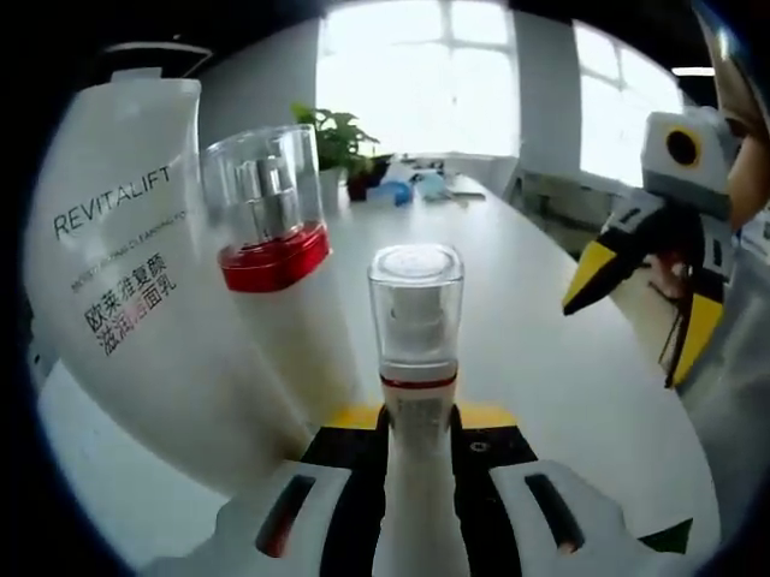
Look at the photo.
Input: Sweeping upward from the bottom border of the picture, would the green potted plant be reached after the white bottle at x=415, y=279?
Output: yes
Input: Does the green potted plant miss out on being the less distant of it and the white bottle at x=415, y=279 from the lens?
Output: yes
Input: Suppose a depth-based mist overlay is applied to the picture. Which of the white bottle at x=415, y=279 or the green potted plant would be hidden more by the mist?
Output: the green potted plant
